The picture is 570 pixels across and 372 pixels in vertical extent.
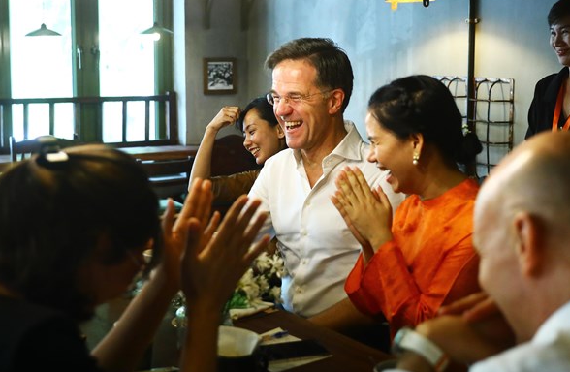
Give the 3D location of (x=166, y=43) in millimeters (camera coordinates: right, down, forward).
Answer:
(-1156, -1391, 7413)

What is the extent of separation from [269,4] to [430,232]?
542 centimetres

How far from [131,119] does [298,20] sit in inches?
73.7

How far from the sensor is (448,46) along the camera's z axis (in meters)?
5.09

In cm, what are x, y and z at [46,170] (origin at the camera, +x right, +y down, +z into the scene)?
(-36, -2, 115)

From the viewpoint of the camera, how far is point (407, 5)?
5.42 meters

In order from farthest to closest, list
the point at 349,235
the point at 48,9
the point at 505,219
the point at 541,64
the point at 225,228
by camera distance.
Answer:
the point at 48,9, the point at 541,64, the point at 349,235, the point at 225,228, the point at 505,219

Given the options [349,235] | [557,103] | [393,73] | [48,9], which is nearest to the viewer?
[349,235]

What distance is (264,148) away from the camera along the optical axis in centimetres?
363

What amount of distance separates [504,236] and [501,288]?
84 millimetres

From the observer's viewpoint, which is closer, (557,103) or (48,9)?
(557,103)

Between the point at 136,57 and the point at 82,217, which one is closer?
the point at 82,217

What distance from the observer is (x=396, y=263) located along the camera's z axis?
6.56 ft

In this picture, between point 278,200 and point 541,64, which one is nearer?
point 278,200

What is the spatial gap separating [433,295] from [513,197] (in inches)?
38.8

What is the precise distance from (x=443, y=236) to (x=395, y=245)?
0.42ft

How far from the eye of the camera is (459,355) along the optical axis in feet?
3.90

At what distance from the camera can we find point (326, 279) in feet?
8.20

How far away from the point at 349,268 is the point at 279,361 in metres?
0.76

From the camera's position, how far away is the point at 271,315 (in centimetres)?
213

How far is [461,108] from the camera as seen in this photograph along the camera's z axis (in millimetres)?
5033

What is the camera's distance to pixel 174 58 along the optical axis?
24.2ft

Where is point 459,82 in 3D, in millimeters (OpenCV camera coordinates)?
(1141, -674, 5038)
